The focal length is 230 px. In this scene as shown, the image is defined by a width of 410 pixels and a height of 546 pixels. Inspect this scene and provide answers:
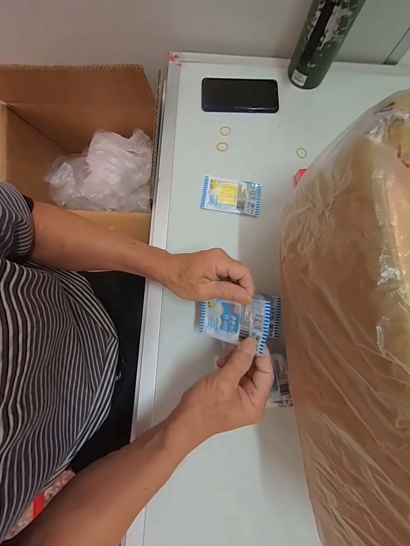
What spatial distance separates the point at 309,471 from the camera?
22.4 centimetres

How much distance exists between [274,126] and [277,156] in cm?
7.1

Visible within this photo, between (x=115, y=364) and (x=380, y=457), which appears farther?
(x=115, y=364)

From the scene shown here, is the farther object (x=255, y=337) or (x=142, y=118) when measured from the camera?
(x=142, y=118)

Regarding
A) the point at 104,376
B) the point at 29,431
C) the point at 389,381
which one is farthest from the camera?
the point at 104,376

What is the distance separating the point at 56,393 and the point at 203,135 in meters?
0.481

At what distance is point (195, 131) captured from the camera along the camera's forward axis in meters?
0.443

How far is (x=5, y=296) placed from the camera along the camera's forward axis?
8.86 inches

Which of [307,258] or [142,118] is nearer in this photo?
[307,258]

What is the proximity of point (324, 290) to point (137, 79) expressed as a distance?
0.544 metres

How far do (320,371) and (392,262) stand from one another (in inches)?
4.40

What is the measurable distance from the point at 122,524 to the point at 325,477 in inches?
8.70

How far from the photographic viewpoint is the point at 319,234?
8.19 inches

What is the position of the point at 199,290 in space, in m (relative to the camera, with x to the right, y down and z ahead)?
(-0.007, 0.022, 0.285)

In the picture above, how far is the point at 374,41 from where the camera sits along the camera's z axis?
1.467ft

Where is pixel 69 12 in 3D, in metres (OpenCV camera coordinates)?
(-0.227, -0.436, 0.378)

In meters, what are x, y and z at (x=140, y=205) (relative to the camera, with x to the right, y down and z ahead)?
(-0.180, -0.188, 0.629)

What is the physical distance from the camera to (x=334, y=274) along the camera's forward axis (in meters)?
0.187

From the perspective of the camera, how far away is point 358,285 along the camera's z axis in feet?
0.537

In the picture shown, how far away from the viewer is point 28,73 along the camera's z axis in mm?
492

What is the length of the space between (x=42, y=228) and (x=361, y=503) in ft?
1.381

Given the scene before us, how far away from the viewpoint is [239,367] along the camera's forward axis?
259 mm

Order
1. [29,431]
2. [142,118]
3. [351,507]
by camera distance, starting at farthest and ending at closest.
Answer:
1. [142,118]
2. [29,431]
3. [351,507]
